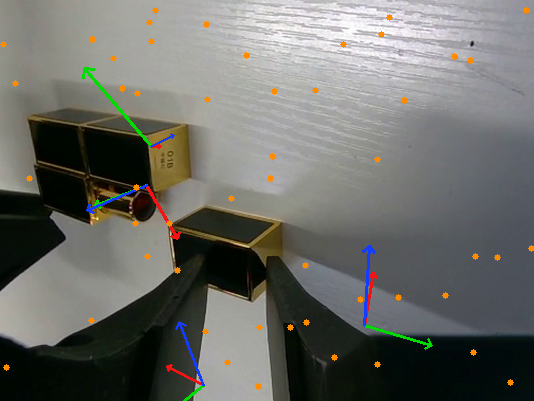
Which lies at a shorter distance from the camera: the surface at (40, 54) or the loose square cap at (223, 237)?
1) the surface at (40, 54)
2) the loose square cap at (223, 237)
2
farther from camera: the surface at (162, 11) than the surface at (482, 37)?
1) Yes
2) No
1
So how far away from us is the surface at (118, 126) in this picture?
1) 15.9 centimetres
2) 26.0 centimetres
1
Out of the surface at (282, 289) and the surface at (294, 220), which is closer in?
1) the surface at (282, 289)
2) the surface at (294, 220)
1
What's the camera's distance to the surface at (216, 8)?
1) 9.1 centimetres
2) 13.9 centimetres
2
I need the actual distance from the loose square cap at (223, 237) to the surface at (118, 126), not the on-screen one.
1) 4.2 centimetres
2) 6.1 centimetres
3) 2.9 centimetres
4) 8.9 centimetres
2
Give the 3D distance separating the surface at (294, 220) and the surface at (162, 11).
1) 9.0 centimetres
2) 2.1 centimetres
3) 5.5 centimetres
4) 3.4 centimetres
1
